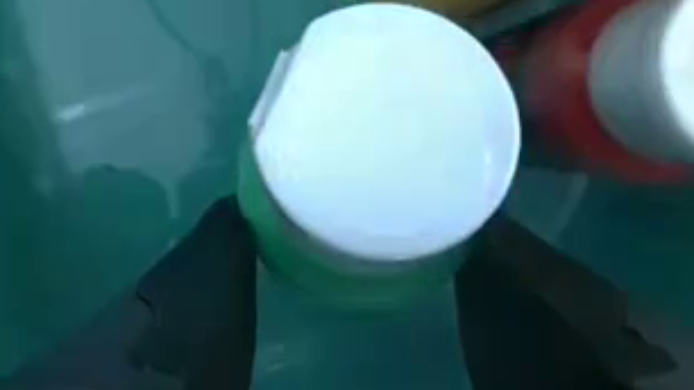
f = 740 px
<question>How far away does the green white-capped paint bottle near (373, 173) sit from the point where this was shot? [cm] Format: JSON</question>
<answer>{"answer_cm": 7.3}</answer>
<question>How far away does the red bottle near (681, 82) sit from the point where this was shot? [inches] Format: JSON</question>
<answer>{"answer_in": 3.7}</answer>
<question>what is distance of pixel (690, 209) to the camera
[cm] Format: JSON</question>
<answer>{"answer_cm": 16.5}</answer>
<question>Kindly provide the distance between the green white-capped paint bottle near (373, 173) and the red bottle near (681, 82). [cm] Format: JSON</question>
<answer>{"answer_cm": 4.6}</answer>
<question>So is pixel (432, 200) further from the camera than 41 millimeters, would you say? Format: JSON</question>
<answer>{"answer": true}</answer>
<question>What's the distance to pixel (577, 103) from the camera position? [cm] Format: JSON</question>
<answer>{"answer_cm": 11.5}</answer>
